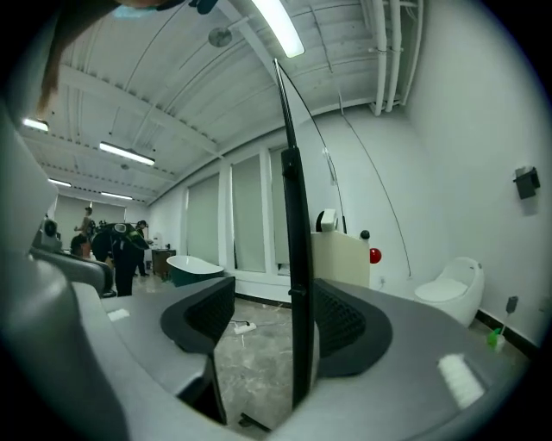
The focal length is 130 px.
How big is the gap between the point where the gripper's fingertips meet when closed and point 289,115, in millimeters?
382

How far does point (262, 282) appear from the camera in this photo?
1699 millimetres

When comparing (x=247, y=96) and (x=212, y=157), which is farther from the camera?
(x=212, y=157)

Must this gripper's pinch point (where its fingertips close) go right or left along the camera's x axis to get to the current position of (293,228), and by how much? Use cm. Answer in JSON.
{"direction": "right", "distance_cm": 4.1}

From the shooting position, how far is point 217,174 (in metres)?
2.625

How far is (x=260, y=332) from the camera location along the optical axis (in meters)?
1.016

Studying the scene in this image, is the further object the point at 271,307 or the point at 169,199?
the point at 169,199

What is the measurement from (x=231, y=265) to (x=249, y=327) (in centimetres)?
116.6

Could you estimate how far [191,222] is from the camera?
114.76 inches

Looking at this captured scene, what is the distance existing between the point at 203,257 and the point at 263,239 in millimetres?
1608

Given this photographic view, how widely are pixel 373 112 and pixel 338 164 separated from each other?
96.2 cm

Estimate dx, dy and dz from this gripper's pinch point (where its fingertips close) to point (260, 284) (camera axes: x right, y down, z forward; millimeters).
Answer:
(-184, 926, 1598)

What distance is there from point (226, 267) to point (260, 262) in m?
0.611

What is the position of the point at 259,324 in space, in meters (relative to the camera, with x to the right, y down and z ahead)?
(-0.163, 1.168, 1.149)

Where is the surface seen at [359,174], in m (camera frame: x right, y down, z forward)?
(0.993, -0.483, 1.329)

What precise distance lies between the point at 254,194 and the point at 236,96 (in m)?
1.462

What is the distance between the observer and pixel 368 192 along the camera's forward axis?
4.130 ft

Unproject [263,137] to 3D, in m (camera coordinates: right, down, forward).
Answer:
(-0.187, -1.346, 2.034)

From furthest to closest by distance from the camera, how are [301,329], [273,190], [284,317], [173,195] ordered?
[173,195] → [273,190] → [284,317] → [301,329]

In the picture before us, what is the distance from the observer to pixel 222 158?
7.773 ft

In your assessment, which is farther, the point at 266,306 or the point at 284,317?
the point at 266,306

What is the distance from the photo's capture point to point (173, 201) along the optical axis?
319.5 cm

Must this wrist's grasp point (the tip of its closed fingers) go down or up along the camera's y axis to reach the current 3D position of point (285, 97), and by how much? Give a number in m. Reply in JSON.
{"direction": "up", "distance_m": 0.410}

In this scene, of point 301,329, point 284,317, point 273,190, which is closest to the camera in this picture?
point 301,329

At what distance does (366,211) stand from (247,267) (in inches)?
74.21

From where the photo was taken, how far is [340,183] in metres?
1.464

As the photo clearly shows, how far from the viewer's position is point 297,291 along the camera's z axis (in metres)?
0.206
